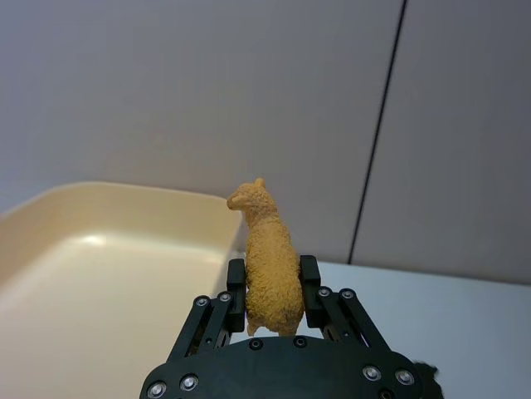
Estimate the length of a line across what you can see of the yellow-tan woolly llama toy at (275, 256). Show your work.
Actual span ≈ 2.6 cm
Endpoints: (245, 261), (296, 253)
Apparent span = √((296 − 245)² + (261 − 253)²) = 52 px
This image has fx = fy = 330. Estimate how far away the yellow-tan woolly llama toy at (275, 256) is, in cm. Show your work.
Distance from the camera = focal length × actual span ÷ apparent span = 330 × 2.6 ÷ 52 = 16.5 cm
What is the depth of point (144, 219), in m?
0.429
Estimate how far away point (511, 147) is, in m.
0.330
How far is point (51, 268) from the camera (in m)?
0.385
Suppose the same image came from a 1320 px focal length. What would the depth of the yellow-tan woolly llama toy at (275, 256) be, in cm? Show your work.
Distance from the camera = focal length × actual span ÷ apparent span = 1320 × 2.6 ÷ 52 = 66.0 cm
